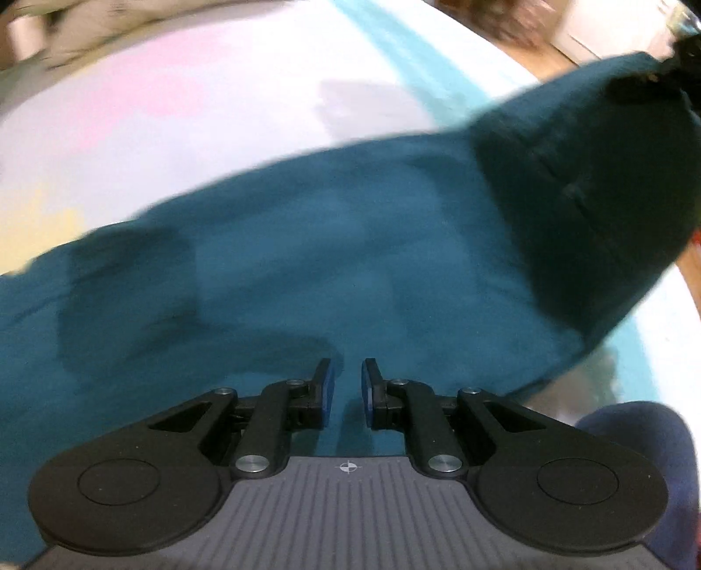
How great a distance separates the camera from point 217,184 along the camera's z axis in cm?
21.6

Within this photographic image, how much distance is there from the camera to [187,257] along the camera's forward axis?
0.621 ft

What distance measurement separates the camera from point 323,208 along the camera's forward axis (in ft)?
0.697

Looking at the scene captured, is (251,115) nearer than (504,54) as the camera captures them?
Yes

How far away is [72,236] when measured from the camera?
0.621ft

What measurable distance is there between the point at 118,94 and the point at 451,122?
1.296ft

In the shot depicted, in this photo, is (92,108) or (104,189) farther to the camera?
(92,108)

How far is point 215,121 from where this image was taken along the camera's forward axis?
250 mm

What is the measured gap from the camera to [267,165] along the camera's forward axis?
0.742 ft

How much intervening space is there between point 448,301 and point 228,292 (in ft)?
0.432

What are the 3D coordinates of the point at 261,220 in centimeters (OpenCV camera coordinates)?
(-5.3, -4.8, 20.4)

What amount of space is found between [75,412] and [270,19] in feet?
1.851

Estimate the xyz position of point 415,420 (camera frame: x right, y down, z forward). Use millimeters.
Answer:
(18, 32, 78)

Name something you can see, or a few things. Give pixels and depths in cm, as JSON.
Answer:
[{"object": "teal pants", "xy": [306, 262], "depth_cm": 19.4}, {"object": "bed", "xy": [197, 131], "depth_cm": 24.3}]

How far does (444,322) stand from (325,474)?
146 millimetres

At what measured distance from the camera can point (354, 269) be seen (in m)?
0.197

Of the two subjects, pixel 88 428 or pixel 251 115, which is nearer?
pixel 88 428

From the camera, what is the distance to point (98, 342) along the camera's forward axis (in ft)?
0.522
